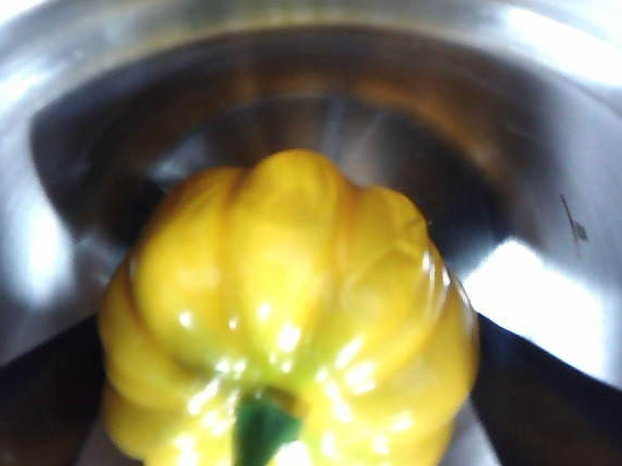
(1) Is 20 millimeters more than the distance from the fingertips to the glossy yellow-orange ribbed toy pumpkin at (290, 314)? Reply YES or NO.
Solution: NO
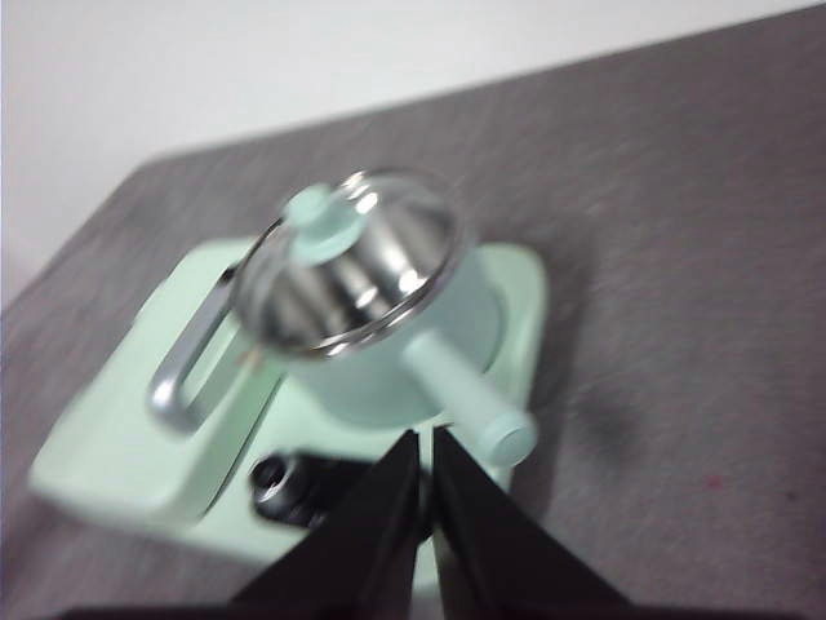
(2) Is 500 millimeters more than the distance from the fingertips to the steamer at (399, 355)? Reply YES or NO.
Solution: YES
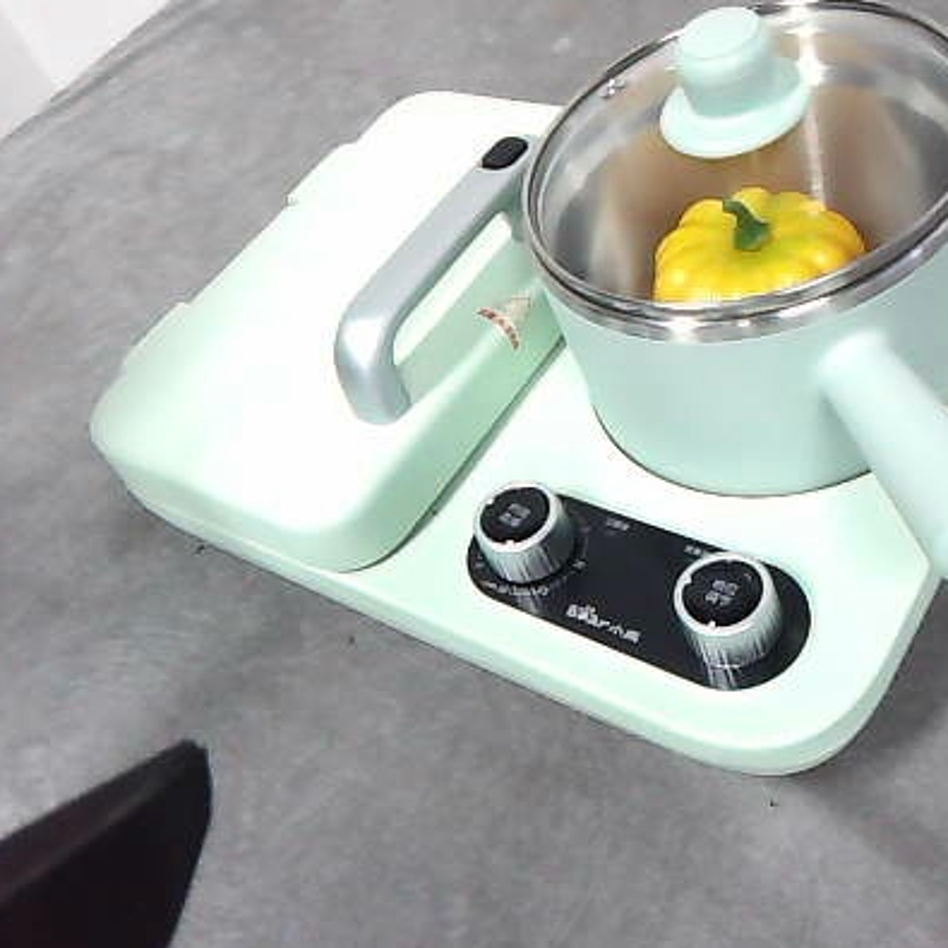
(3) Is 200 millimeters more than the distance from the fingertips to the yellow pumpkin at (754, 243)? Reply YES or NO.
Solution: NO
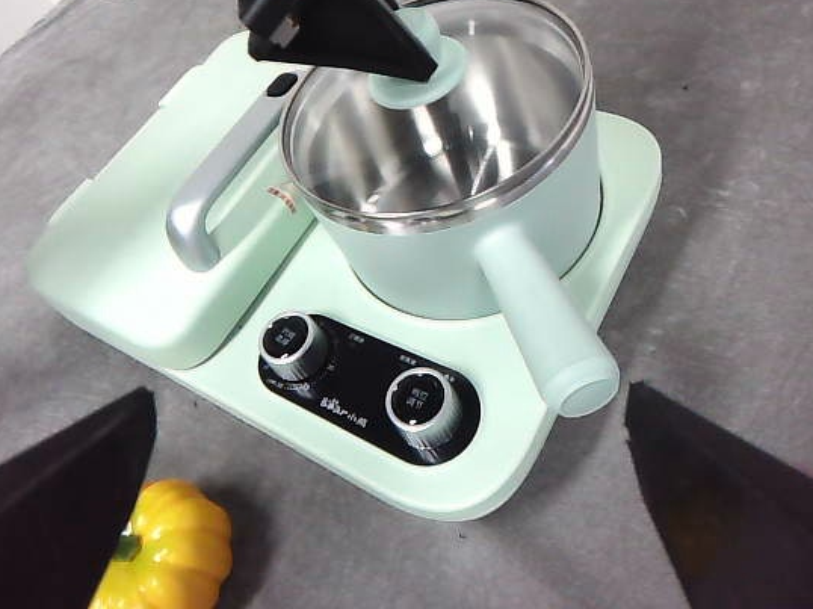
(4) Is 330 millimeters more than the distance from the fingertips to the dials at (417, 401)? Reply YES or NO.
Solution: YES
